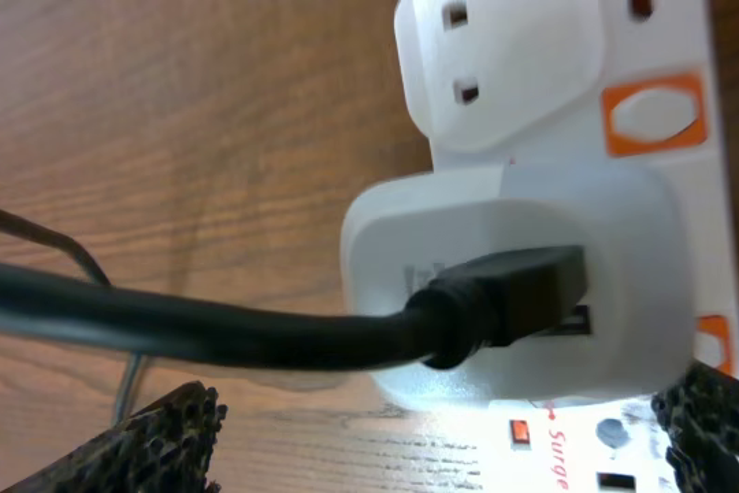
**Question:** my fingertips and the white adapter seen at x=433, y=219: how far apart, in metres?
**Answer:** 0.04 metres

